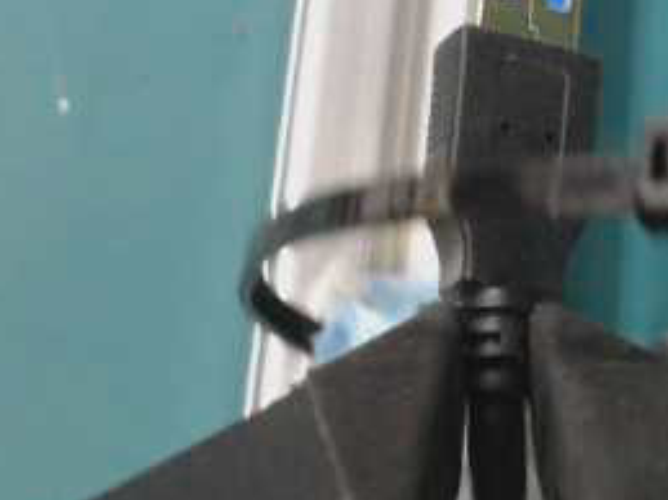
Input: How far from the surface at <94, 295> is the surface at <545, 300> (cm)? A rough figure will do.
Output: It's about 8 centimetres.
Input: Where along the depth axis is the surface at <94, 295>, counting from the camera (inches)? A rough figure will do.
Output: 9 inches or so.
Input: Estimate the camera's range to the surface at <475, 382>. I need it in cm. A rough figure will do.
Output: 16 centimetres, roughly.
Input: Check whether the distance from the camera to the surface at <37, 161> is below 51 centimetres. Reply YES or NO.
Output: YES
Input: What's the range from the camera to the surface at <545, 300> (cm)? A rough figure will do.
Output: Roughly 16 centimetres from the viewpoint.
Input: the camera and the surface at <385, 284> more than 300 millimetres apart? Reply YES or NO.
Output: NO
